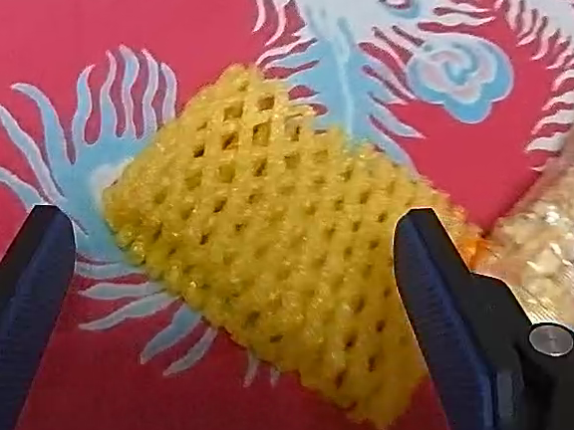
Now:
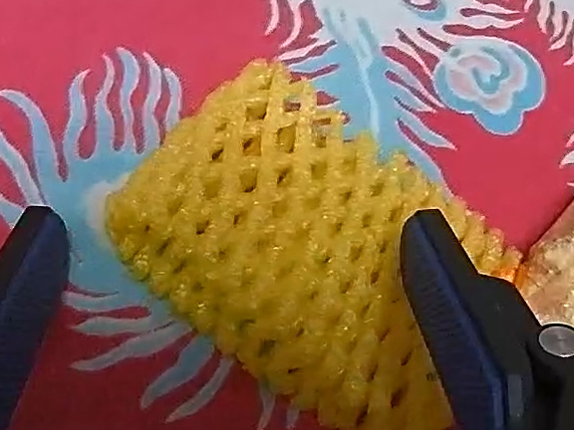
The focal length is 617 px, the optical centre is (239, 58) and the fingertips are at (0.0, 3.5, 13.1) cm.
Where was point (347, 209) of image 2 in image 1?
[320, 194]
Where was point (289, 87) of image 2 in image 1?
[264, 88]
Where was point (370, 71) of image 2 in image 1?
[347, 66]
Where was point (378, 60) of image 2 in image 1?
[355, 55]
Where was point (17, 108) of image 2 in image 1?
[29, 100]
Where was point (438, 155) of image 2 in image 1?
[407, 143]
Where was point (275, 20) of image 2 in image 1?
[262, 20]
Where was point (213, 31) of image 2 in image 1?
[205, 30]
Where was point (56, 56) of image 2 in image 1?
[63, 53]
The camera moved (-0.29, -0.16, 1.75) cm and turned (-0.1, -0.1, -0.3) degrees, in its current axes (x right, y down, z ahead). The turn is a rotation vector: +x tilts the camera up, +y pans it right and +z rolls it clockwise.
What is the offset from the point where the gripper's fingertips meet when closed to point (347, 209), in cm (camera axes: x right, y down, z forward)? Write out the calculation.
Same point in image 1: (320, 194)
Lens distortion: too large to triangulate
Depth by eye ≈ 12.2 cm
Right of the camera = (x − centre x) × depth ÷ focal length = (347 − 239) × 12.2 ÷ 617 = 2.1 cm
Down from the camera = (y − centre y) × depth ÷ focal length = (209 − 58) × 12.2 ÷ 617 = 3.0 cm
From the fingertips = (right, down, depth) − fingertips = (2.1, 3.0, 12.2) − (0.0, 3.5, 13.1) = (2.1, -0.5, -0.9) cm
Between the fingers? maybe
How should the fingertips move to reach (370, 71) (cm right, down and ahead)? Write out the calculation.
Same point in image 1: (347, 66)
Lens distortion: small
With the camera's turn undone = (347, 66) rotated by (0.1, 0.1, 0.3) degrees = (348, 65)
Shift in x = 348 − 370 = -22 px
Pixels from centre = 348 − 239 = 109 px
Depth = (focal length × move right − pixels from centre × move ahead) ÷ shift = (617 × (-0.29) − 109 × 1.75) ÷ (-22) = (-178.93 − 190.75) ÷ (-22) = -369.68 ÷ (-22) = 16.8 cm
Right of the camera = (x − centre x) × depth ÷ focal length = (370 − 239) × 16.8 ÷ 617 = 3.6 cm
Down from the camera = (y − centre y) × depth ÷ focal length = (71 − 58) × 16.8 ÷ 617 = 0.4 cm
From the fingertips = (right, down, depth) − fingertips = (3.6, 0.4, 16.8) − (0.0, 3.5, 13.1) = (3.6, -3.1, 3.7) cm
Between the fingers? no
